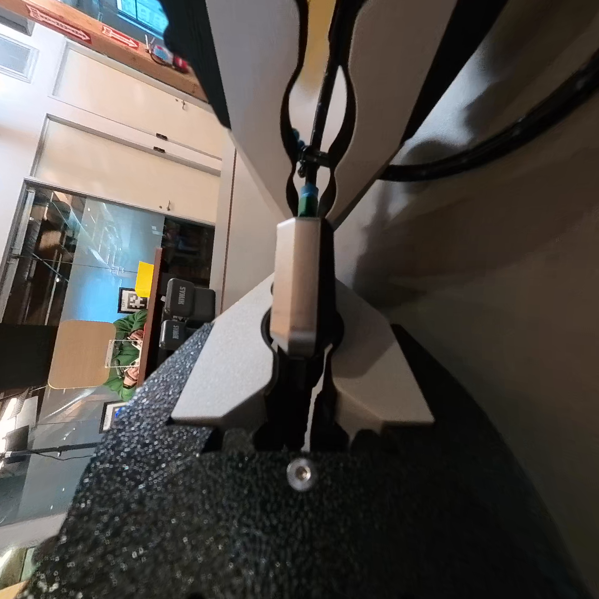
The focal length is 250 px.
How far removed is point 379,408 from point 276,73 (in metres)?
0.102

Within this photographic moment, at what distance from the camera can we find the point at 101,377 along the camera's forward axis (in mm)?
1352

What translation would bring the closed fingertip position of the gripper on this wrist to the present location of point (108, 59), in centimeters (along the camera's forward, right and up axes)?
(357.2, -283.7, 353.8)

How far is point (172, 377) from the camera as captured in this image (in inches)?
2.90

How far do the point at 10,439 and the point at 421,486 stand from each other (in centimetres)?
176.8

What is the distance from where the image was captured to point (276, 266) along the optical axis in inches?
3.00

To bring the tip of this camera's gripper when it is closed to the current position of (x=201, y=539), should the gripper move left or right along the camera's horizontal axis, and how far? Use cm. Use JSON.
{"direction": "left", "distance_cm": 1.7}

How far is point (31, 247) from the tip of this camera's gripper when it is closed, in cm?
432.8

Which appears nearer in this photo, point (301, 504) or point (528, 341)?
point (301, 504)

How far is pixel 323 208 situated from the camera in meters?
0.122

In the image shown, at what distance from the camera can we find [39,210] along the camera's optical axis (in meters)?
3.096

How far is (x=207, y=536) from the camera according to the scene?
0.137 ft

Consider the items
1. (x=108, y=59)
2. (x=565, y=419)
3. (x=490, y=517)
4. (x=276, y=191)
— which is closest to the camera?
(x=490, y=517)

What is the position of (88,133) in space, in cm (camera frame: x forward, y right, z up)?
(345.5, -289.7, 228.8)

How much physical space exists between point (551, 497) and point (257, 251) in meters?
0.293

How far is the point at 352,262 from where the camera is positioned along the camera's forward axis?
0.482 ft

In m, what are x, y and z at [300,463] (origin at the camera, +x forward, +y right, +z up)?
(0.052, 0.000, -0.034)

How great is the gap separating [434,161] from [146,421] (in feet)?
0.437

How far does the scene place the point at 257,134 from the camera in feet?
0.298

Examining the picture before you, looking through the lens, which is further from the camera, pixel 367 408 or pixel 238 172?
pixel 238 172

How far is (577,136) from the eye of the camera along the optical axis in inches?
2.72

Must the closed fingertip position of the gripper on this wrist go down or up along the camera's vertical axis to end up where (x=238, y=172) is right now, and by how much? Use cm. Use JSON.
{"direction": "up", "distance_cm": 22.1}

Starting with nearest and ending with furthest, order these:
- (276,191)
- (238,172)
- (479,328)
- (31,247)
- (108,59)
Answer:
1. (479,328)
2. (276,191)
3. (238,172)
4. (31,247)
5. (108,59)

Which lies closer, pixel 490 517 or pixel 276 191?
pixel 490 517

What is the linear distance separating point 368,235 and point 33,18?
4.198 meters

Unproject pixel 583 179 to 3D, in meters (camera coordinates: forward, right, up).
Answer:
(0.067, 0.076, 0.032)

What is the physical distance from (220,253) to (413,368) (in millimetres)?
506
